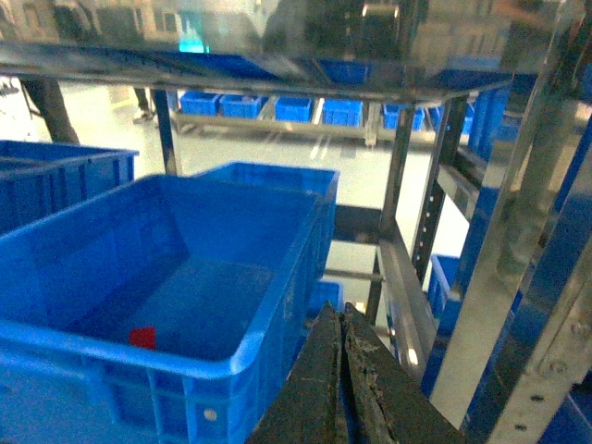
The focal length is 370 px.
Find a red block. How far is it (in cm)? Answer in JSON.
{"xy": [143, 338], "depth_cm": 47.0}
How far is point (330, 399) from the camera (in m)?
0.068
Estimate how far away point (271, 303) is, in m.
0.330
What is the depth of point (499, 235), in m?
0.268
